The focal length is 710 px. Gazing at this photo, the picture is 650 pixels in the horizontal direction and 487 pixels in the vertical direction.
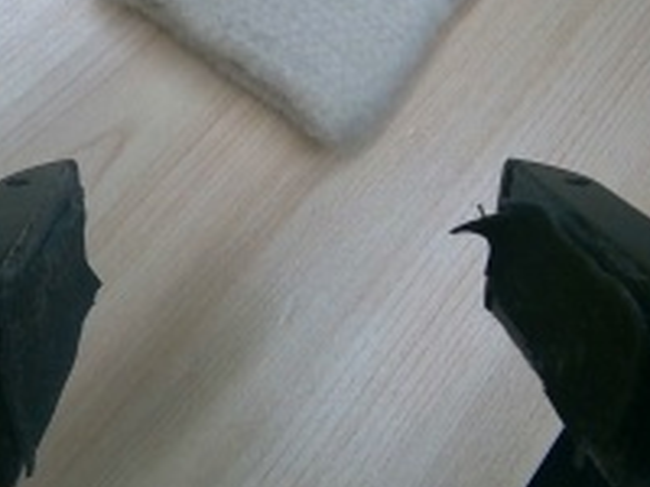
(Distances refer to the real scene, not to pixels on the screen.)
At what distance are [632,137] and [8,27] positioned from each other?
0.535 ft

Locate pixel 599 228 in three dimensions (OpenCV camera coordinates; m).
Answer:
(0.033, -0.002, 0.089)

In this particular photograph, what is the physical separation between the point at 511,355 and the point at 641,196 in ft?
0.194

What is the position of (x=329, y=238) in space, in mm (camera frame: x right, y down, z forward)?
(1, -1, 167)

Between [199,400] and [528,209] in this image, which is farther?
[199,400]

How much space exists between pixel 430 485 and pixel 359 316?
0.041 m

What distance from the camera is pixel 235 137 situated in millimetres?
164

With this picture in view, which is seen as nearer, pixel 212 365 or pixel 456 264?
pixel 212 365

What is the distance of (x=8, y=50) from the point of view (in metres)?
0.151

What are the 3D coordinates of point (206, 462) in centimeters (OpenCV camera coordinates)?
(-2.5, 4.6, 14.8)

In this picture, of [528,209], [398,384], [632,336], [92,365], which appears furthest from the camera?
[398,384]

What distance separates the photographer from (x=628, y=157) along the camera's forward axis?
0.649ft

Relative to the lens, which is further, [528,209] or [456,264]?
[456,264]

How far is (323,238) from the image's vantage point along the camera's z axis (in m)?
0.166

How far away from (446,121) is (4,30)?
10.9cm

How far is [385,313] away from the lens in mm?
168

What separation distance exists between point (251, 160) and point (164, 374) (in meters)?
0.053

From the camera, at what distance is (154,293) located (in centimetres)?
15.2

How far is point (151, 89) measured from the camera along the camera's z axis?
0.160 meters

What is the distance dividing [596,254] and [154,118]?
106 mm

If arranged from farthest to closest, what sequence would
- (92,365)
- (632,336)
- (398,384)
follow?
(398,384), (92,365), (632,336)

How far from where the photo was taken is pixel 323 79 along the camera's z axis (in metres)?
0.160

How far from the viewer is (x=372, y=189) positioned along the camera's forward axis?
0.173 metres
